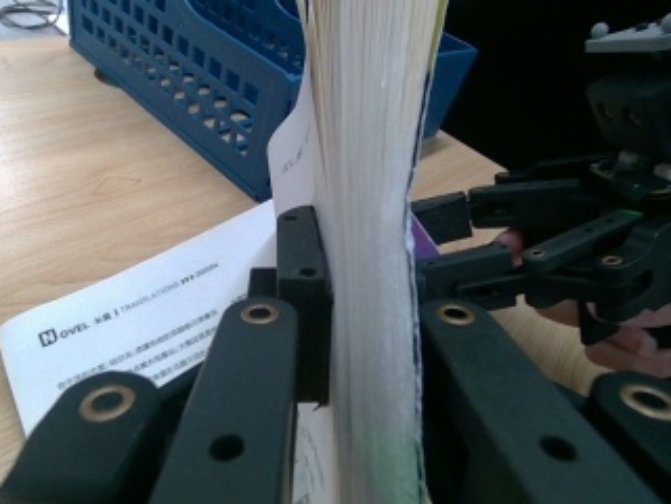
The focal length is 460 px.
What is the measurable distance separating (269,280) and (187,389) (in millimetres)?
33

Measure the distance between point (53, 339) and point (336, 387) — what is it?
0.526ft

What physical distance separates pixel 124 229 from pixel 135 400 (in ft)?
0.70

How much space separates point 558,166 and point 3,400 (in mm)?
268

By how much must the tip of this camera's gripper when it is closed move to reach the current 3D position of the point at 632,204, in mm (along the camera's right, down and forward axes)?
(117, -14, 75)

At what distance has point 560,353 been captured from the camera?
28.5 centimetres

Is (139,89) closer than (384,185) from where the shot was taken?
No

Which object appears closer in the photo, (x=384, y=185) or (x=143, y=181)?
(x=384, y=185)

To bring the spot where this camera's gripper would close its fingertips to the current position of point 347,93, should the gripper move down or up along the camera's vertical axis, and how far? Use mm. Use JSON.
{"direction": "up", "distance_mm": 20}

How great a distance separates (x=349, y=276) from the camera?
7.7cm

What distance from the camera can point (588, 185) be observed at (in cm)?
21.5

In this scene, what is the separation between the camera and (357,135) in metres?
0.07

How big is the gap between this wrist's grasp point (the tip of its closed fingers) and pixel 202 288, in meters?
0.12

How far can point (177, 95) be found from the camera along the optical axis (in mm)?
322

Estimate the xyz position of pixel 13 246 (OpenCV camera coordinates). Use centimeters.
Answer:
(-16.2, -0.3, 21.7)

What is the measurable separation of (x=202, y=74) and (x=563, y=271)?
0.24 meters

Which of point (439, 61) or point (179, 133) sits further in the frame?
point (439, 61)

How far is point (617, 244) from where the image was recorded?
172 mm

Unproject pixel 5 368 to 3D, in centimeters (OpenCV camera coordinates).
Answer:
(-13.4, 4.7, 17.4)

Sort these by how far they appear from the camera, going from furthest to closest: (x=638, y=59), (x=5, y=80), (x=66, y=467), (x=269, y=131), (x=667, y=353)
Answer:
(x=5, y=80), (x=269, y=131), (x=667, y=353), (x=638, y=59), (x=66, y=467)

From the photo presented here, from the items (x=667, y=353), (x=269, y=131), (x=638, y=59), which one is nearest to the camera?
(x=638, y=59)

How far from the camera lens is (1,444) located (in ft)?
0.51

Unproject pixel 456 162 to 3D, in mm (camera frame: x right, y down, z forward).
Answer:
(113, -85, 441)

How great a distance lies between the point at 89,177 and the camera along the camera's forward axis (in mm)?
271

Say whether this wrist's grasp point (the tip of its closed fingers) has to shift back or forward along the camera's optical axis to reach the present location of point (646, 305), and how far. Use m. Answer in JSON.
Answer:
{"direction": "forward", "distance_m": 0.059}

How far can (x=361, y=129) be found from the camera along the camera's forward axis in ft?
0.23

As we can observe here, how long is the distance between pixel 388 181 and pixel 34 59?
1.323ft
